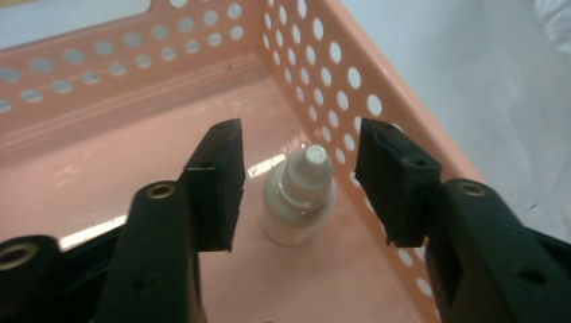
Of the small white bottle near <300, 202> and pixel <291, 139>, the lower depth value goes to the small white bottle near <300, 202>.
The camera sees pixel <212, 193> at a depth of 7.9 cm.
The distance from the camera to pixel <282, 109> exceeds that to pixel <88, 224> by 3.6 cm.
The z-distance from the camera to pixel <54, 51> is 14.4 cm.
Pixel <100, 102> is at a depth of 17.6 cm.
